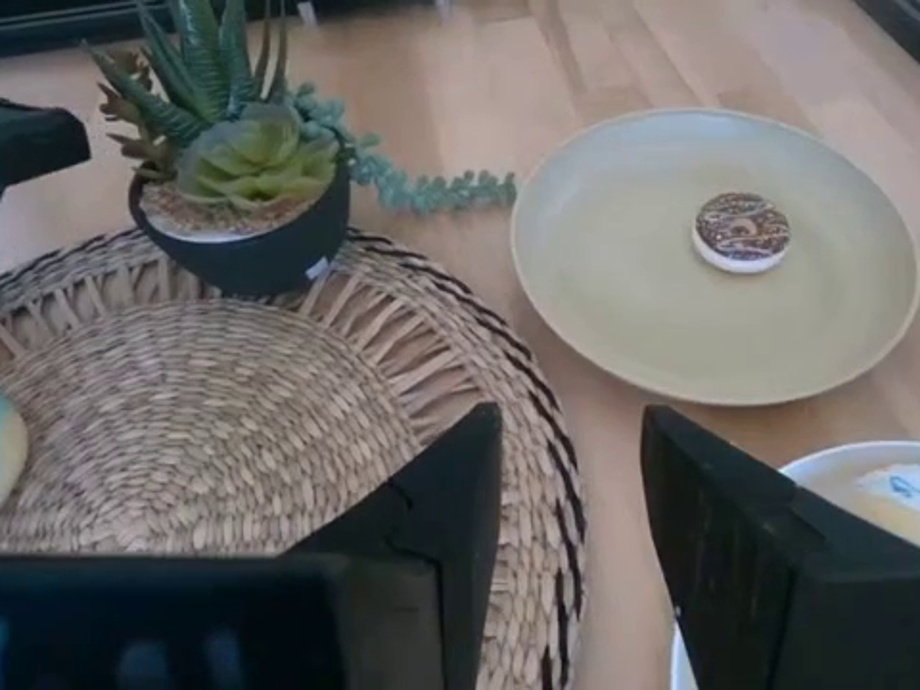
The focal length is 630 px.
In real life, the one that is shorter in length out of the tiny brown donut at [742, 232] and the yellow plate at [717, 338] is the tiny brown donut.
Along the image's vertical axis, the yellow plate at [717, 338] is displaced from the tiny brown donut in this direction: down.
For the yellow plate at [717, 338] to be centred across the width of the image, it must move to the left.
